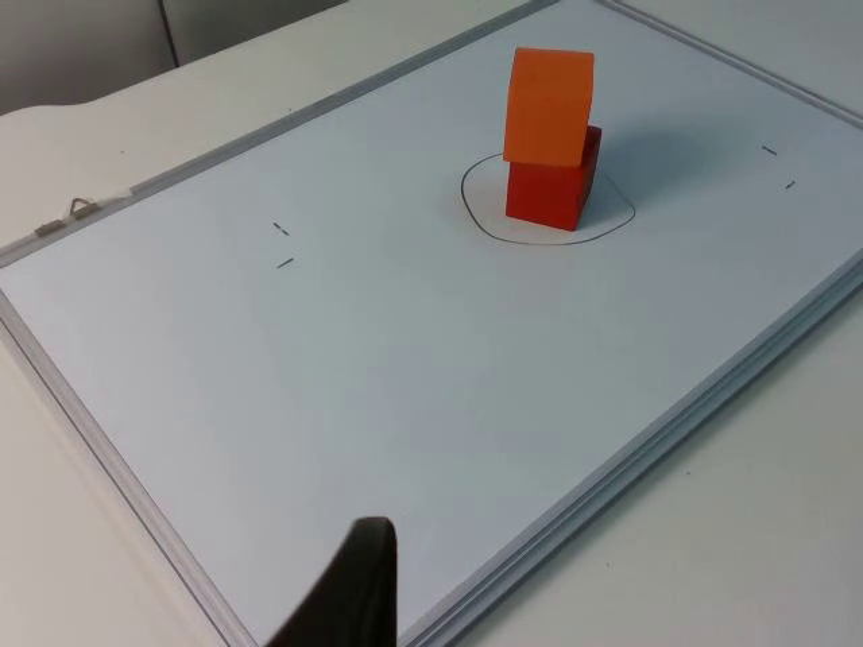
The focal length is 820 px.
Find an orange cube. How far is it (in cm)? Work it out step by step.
Pixel: (549, 105)
Edge pixels: (544, 164), (553, 49)
Span in the image = √((553 − 544)² + (164 − 49)²) = 115 px
Physical span ≈ 6.9 cm
Depth = focal length × physical span / span in the image = 820 × 6.9 / 115 = 49.2 cm
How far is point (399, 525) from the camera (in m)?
0.423
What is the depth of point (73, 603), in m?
0.402
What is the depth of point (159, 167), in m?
0.630
